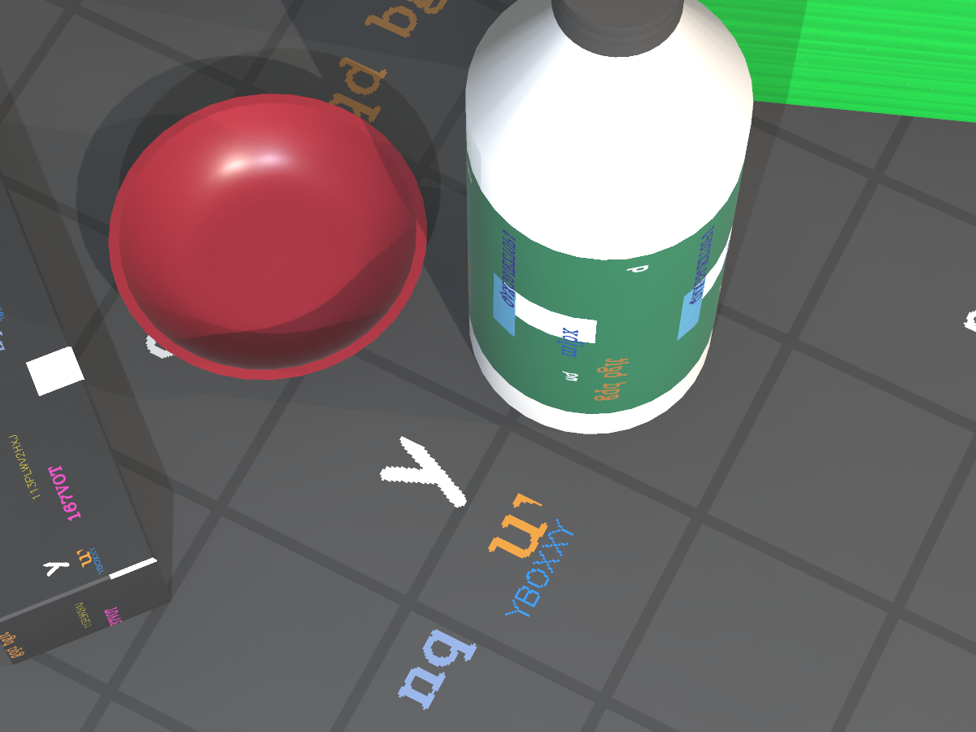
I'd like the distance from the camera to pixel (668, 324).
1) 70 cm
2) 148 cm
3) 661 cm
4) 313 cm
1
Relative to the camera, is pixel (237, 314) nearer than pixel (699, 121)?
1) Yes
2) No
2
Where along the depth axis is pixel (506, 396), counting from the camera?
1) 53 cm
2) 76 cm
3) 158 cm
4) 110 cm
2
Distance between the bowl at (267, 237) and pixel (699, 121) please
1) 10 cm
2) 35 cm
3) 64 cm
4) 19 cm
4
